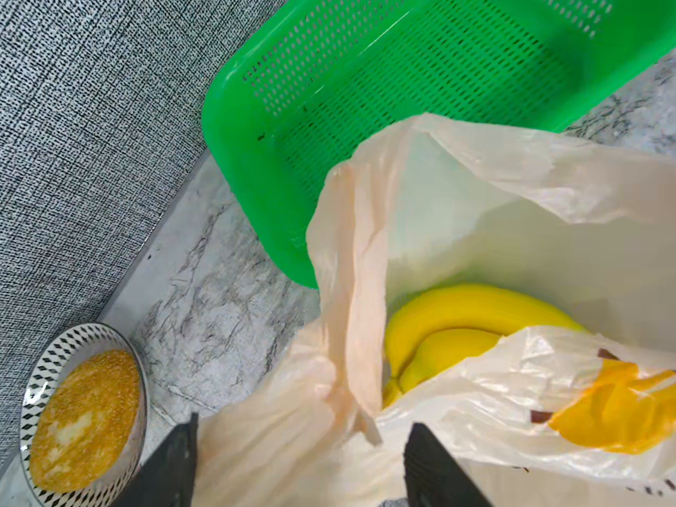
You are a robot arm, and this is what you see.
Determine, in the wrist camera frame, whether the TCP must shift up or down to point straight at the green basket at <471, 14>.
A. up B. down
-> A. up
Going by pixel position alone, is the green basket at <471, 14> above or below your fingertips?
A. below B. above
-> B. above
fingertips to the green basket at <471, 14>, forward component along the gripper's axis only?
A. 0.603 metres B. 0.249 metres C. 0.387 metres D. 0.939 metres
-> C. 0.387 metres
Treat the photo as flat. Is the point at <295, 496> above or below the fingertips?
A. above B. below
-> B. below
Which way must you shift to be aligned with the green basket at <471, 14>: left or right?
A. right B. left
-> A. right
